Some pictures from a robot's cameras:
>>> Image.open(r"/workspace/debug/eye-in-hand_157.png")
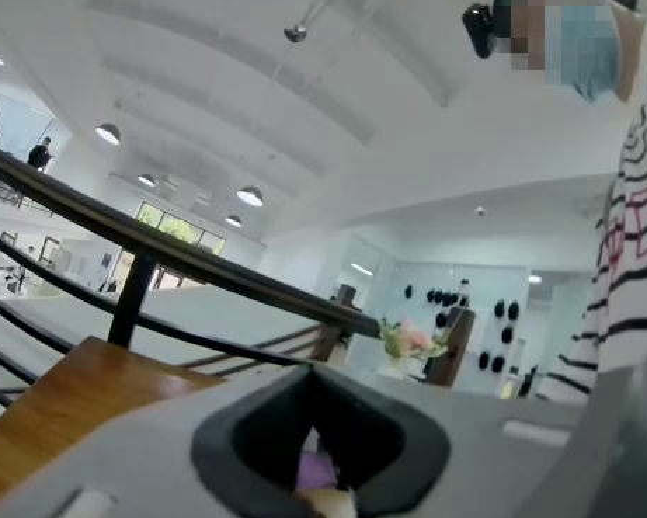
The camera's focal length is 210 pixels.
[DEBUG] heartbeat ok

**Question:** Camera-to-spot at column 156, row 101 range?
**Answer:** 11.2 ft

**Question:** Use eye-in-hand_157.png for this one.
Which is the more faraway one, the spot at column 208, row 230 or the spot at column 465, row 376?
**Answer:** the spot at column 208, row 230

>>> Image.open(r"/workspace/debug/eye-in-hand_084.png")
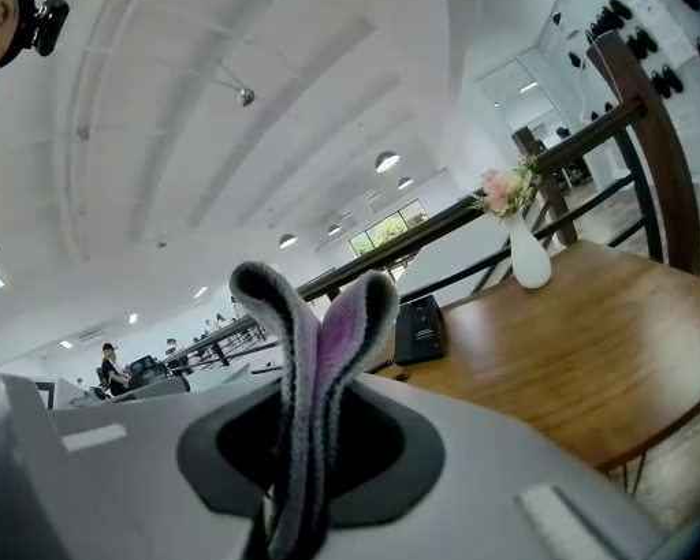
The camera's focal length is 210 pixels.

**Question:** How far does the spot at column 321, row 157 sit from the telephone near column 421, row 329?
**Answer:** 18.2 ft

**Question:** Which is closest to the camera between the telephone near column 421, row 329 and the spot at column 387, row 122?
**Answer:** the telephone near column 421, row 329

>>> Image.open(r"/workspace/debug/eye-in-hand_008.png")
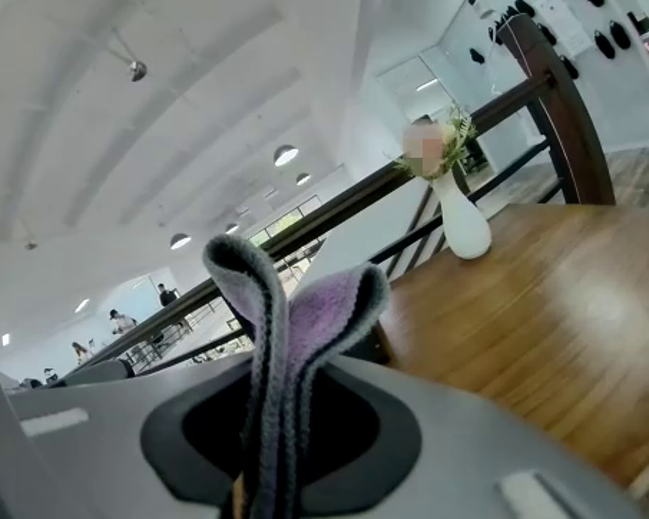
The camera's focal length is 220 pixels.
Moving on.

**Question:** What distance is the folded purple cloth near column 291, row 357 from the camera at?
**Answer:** 0.3 ft

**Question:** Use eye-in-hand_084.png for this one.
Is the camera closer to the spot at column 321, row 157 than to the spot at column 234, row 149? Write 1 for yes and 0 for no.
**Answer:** 0

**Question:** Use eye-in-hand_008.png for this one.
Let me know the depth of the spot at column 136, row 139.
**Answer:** 9.3 ft

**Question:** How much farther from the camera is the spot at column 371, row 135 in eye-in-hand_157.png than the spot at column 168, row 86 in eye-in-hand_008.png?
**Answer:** 4.8 ft

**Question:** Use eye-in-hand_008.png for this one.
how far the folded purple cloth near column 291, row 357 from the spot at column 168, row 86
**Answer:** 14.6 ft

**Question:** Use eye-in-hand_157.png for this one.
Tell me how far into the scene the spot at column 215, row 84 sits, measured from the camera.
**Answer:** 10.5 ft

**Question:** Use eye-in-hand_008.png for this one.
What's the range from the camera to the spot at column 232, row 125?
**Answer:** 13.5 ft

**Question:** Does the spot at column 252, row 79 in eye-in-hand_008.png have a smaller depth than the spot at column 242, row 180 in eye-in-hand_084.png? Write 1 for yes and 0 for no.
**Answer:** 1

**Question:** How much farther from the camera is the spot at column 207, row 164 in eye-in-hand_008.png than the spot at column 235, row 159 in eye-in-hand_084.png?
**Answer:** 3.5 ft

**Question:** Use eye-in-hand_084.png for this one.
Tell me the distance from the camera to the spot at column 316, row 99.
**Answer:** 10.7 ft

